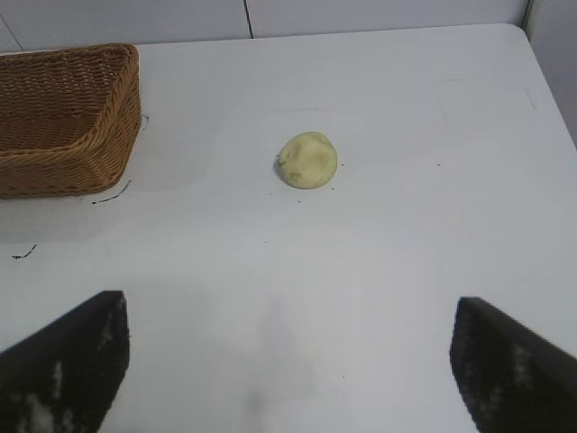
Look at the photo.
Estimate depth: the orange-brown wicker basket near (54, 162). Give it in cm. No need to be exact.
45cm
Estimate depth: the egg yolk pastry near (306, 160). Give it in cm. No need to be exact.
48cm
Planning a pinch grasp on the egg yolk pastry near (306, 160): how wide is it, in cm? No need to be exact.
7cm
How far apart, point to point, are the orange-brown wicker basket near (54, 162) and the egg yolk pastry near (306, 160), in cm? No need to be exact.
24cm
